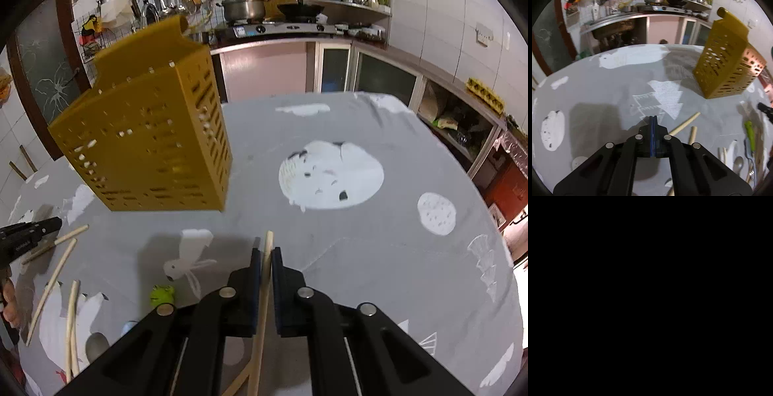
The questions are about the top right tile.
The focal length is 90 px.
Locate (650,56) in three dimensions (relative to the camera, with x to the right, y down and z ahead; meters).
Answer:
(-0.005, -0.092, 0.204)

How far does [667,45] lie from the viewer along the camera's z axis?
23.9 cm

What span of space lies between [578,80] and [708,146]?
282mm

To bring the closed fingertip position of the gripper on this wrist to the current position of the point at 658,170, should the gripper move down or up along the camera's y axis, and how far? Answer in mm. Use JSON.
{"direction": "down", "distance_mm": 63}

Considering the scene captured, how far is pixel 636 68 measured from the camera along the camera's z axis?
182mm

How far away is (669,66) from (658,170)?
0.188m

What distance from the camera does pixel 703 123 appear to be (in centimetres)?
12.9

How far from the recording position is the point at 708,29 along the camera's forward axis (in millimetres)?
912

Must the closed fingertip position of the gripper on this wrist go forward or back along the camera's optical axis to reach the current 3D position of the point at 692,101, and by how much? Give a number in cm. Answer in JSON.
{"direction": "forward", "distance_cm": 1.9}

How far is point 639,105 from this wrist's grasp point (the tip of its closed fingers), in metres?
0.030

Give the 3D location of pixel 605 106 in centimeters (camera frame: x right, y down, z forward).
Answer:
(-7.5, 1.6, 13.5)

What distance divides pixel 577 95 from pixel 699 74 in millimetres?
251

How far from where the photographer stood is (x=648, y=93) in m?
0.152

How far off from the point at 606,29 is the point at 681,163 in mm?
905

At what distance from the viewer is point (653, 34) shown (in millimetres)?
888

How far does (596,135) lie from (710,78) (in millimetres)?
205

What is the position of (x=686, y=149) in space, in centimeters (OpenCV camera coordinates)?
(3.0, 4.8, 6.9)

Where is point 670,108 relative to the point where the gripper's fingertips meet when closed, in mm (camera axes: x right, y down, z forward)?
(28, -15, 10)

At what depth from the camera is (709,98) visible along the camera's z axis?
154 mm

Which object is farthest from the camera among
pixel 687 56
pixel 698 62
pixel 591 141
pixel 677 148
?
pixel 687 56

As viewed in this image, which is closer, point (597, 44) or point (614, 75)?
point (614, 75)

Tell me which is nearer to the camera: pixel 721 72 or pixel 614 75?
pixel 721 72

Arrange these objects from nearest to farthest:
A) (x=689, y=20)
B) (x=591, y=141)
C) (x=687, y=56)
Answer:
(x=591, y=141)
(x=687, y=56)
(x=689, y=20)

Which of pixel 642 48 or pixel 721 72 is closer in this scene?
pixel 721 72

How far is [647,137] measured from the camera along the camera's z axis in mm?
84

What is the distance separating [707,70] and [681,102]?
0.255 ft

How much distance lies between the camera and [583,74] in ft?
0.553
